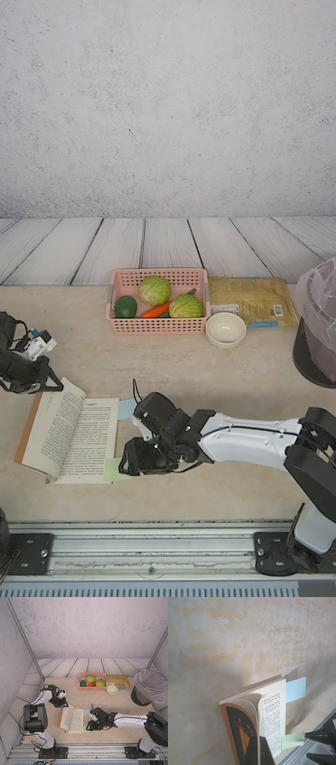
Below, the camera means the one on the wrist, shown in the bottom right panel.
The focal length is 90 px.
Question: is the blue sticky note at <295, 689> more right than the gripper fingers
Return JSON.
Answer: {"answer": true}

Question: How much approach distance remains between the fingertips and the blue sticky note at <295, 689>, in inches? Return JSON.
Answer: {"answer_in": 6.3}

